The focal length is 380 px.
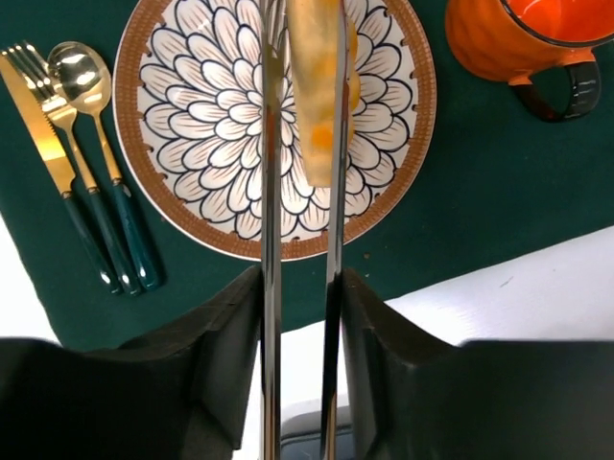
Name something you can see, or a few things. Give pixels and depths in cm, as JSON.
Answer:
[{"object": "flower-patterned plate", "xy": [193, 124], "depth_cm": 26.2}, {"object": "orange mug", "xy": [500, 39], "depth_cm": 20.6}]

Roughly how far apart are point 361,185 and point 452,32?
0.382ft

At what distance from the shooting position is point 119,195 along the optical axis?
0.274 m

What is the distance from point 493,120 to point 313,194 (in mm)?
138

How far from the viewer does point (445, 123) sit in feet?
0.872

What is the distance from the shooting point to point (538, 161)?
0.267m

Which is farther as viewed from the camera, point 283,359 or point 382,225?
point 283,359

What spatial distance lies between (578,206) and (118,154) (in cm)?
33.9

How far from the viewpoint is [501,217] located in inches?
10.79

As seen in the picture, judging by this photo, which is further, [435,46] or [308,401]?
[308,401]

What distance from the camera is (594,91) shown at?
0.200m

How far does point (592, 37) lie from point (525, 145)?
0.075 meters

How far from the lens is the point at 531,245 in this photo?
277 mm

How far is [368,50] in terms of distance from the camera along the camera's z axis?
24.6 centimetres

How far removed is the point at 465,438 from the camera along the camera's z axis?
35 millimetres

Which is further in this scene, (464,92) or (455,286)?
(455,286)

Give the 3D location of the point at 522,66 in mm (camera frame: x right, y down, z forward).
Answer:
(124, -96, 223)

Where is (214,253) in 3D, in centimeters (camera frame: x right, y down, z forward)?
(-7.6, 2.0, 28.5)
